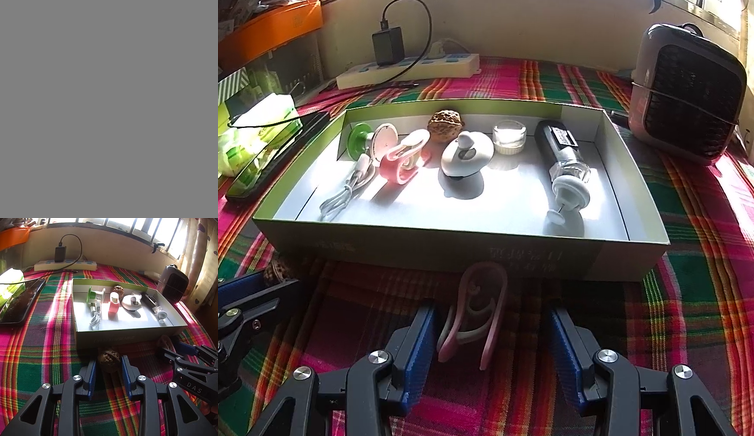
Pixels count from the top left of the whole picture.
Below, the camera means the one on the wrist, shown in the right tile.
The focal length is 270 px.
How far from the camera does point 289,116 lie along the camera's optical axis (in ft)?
0.91

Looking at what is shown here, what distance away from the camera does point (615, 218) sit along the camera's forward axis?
0.534 feet

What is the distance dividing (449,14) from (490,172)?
422mm

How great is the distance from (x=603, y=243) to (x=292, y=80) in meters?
0.60

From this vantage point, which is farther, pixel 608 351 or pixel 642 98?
pixel 642 98

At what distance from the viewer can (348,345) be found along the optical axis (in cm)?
11.0

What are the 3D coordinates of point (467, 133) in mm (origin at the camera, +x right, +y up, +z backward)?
(-13, 60, -180)

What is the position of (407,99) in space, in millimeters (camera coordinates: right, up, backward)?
(-101, 154, -310)

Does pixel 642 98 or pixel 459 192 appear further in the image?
pixel 642 98

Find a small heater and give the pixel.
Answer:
(690,94)

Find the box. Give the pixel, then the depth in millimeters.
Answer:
[447,247], 119 millimeters

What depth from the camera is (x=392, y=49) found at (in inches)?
14.31

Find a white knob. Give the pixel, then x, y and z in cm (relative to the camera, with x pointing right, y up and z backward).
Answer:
[467, 155], at (-1.3, 4.3, -17.9)

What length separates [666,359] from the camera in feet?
0.32

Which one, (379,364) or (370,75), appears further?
(370,75)

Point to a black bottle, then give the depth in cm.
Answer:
[562, 151], 17.7 cm

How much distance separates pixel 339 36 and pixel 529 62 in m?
0.42

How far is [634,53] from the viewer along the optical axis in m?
0.39

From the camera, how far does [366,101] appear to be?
327 mm

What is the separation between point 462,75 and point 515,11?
193mm

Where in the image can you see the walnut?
(274, 270)

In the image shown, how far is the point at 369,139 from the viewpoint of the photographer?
0.19 m

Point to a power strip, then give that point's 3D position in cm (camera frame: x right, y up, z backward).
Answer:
[448,67], at (-5.5, 22.6, -35.4)
